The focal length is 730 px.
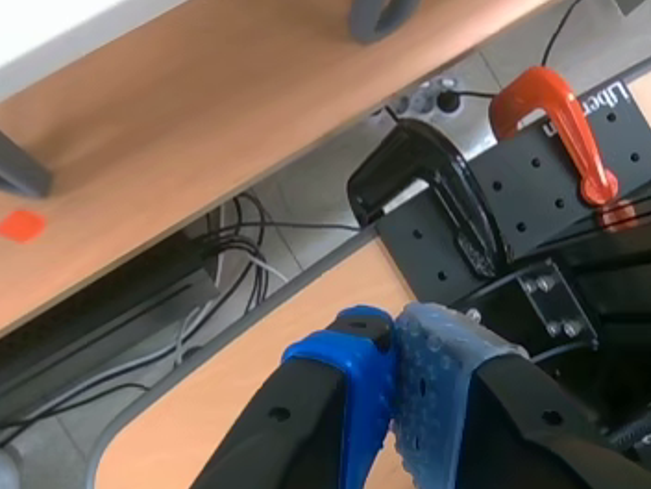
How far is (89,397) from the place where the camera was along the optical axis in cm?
112.0

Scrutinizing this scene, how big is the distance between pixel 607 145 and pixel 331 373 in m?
0.427

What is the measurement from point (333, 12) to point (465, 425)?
0.422 m

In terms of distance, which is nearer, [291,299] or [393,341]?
[393,341]

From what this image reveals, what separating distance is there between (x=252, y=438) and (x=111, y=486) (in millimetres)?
379

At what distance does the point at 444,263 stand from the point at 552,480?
0.380 m

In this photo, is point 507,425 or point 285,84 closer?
point 507,425

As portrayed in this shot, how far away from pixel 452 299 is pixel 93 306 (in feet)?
1.007

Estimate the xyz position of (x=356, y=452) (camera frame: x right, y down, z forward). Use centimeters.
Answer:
(0.5, 3.2, 11.1)

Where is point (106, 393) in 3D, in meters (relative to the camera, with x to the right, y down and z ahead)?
(-0.344, 0.234, 1.126)

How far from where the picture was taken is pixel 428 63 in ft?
1.628

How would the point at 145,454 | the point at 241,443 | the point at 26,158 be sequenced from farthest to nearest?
the point at 145,454 > the point at 26,158 > the point at 241,443

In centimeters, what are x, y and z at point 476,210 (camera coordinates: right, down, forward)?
(9.0, -2.0, 43.8)

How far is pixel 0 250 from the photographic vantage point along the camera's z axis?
447 mm

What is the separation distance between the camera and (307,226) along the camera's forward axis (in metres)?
1.167

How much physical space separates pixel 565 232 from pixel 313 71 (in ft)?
0.624

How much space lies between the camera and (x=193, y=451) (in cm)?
43.2

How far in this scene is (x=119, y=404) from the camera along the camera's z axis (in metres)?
1.124

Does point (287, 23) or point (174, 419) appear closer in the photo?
point (174, 419)

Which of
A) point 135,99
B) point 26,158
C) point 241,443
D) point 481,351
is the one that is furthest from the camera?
point 135,99

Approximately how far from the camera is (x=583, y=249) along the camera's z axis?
0.375 m

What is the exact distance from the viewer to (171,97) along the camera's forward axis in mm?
469

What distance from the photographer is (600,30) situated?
49.78 inches
